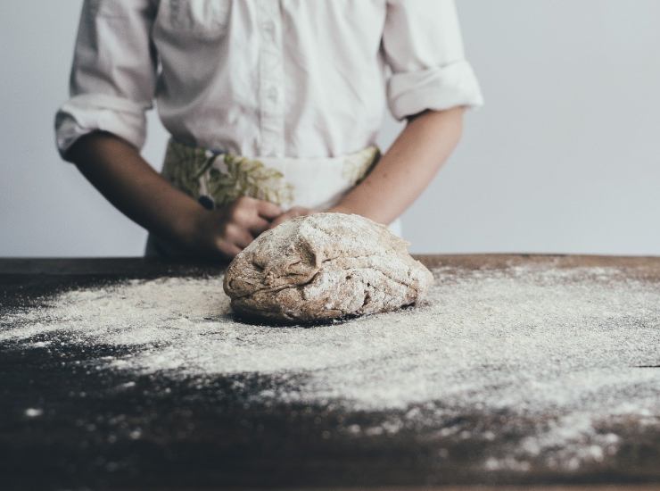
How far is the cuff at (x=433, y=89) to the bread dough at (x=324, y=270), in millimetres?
511
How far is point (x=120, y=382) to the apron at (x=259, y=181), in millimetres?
593
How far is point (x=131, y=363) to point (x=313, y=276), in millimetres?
233
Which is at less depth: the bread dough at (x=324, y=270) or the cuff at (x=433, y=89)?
bread dough
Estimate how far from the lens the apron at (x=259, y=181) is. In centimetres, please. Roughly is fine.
163
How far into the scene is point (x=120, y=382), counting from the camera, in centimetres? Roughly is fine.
109
